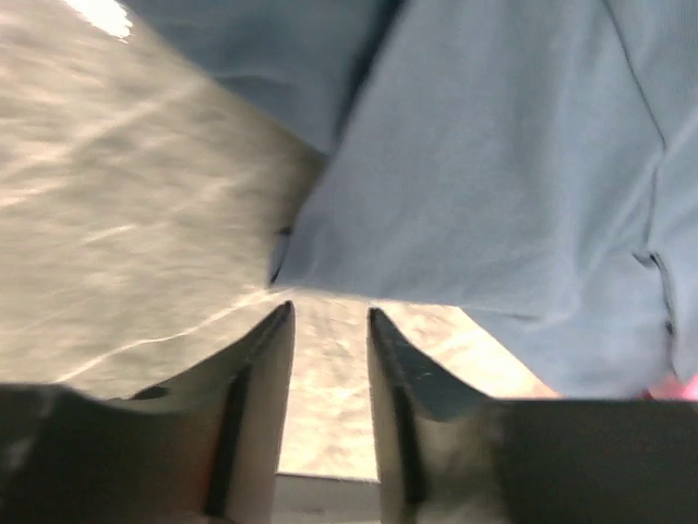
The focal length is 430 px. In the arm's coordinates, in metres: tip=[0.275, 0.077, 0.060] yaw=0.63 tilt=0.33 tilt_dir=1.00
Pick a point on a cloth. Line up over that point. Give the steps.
Cloth: at (507, 142)
Spot straight below the gripper: (300, 231)
Error right in the image ≈ 0.090 m
Error up in the image ≈ 0.030 m
Image right, in the arm's axes = (cos(yaw), sin(yaw)) = (cos(0.63), sin(0.63)) = (0.808, 0.589)
Image up, in the arm's axes = (-sin(yaw), cos(yaw)) = (-0.589, 0.808)
Move = error right × image right + error up × image up = 0.090 × (0.808, 0.589) + 0.030 × (-0.589, 0.808) = (0.055, 0.077) m
Goal = tip + move = (0.275, 0.077) + (0.055, 0.077) = (0.330, 0.154) m
Length of the move = √(0.055² + 0.077²) = 0.095 m
Already lined up (within 0.02 m)? 0.095 ≥ 0.02, so no
